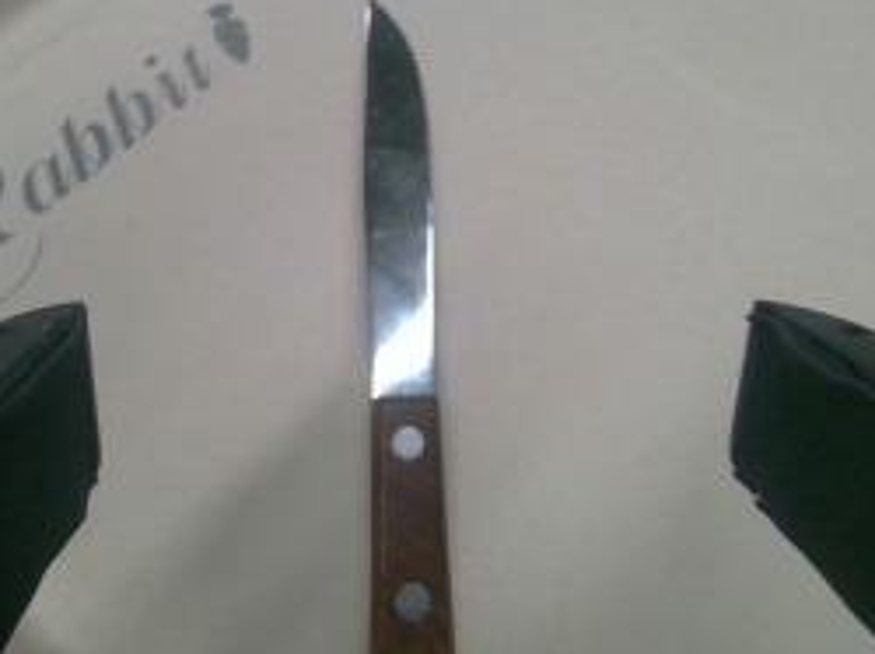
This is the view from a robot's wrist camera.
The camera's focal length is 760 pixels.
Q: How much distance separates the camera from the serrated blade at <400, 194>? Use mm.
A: About 174 mm.
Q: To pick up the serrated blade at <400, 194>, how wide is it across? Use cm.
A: About 1.4 cm.
